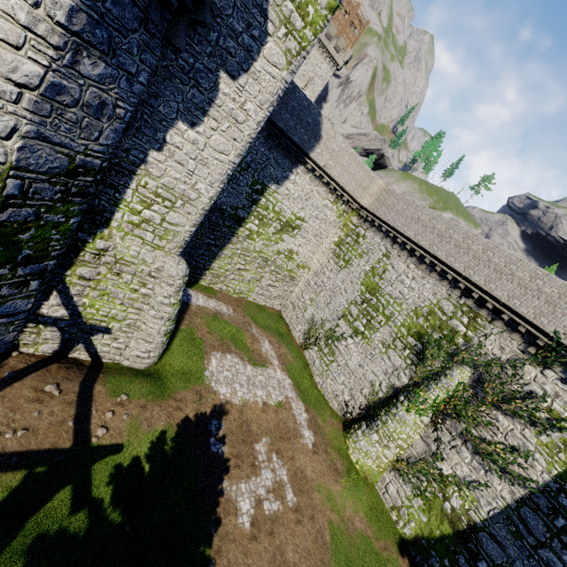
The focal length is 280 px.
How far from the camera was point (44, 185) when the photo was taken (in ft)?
25.7

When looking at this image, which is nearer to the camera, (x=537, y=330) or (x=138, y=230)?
(x=138, y=230)

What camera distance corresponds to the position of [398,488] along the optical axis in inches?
692

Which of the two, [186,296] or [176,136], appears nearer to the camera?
[176,136]

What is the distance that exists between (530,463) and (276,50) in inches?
849

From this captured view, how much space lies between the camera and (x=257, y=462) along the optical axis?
1466 centimetres

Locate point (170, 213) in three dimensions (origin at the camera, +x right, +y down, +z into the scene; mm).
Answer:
(-4831, -2974, 12125)

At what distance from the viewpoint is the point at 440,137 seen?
74875 mm

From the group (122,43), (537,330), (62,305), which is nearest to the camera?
(122,43)

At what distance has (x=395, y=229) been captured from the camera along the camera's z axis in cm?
2295

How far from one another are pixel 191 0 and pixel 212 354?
52.8 ft

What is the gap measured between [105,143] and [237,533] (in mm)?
15066

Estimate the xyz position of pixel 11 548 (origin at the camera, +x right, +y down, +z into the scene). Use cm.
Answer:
(-704, 686, 732)

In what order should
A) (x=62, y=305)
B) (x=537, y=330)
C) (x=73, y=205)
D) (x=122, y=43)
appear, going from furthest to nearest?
(x=537, y=330) > (x=62, y=305) > (x=73, y=205) > (x=122, y=43)

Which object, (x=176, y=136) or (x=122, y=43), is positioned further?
(x=176, y=136)

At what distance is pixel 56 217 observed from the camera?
8.83 m

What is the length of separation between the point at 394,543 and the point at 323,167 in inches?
977

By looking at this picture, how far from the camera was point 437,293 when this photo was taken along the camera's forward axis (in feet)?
64.3

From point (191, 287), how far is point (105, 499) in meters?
14.1

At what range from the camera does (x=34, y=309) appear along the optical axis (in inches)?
434

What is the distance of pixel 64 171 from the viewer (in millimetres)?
8008

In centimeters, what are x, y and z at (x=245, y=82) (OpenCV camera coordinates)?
(-138, -733, 1036)

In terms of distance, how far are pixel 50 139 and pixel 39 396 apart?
8877 mm
